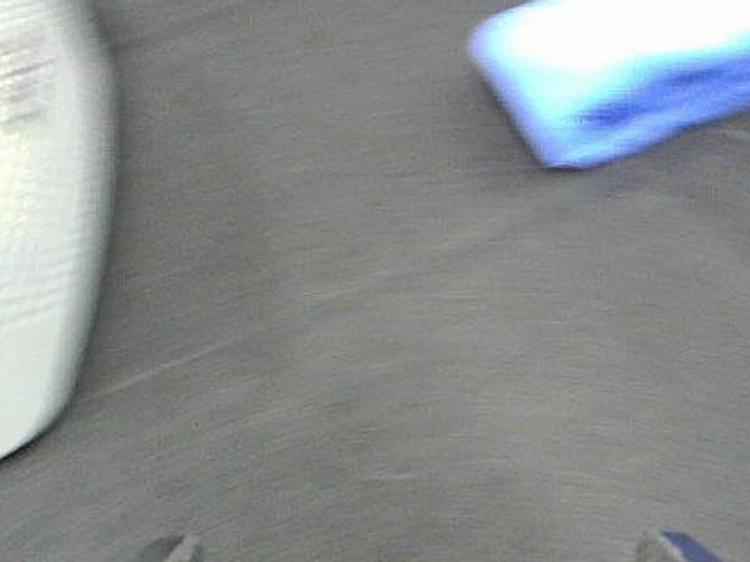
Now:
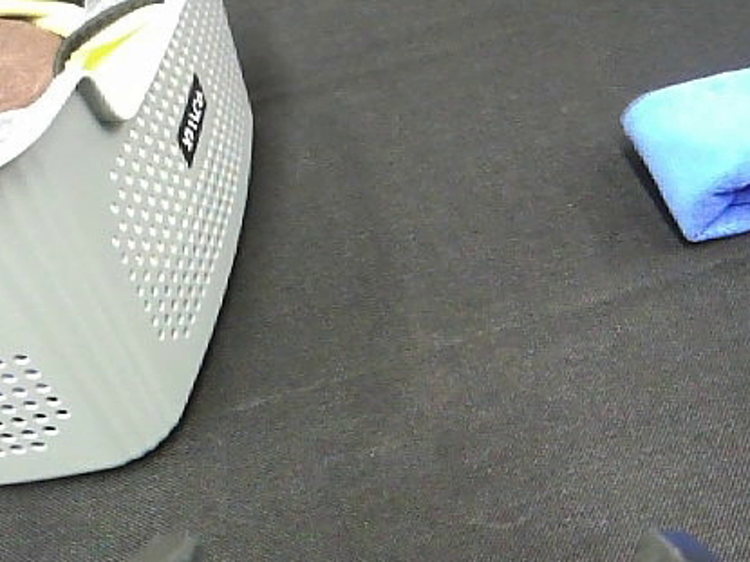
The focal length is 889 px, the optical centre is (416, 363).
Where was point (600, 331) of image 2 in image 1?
[484, 268]
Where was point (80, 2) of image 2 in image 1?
out of view
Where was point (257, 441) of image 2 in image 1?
[141, 420]
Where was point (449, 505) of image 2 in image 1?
[348, 462]
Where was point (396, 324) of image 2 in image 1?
[276, 281]
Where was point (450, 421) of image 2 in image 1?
[342, 377]
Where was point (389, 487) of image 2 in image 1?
[285, 451]
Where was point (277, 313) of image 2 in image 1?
[147, 281]
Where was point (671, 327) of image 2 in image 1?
[552, 258]
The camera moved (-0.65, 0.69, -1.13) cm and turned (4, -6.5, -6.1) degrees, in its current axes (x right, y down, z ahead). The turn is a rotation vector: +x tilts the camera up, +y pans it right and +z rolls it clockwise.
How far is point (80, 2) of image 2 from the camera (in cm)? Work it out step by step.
Match in image 1: out of view, so can't triangulate
Depth ≈ 58.6 cm
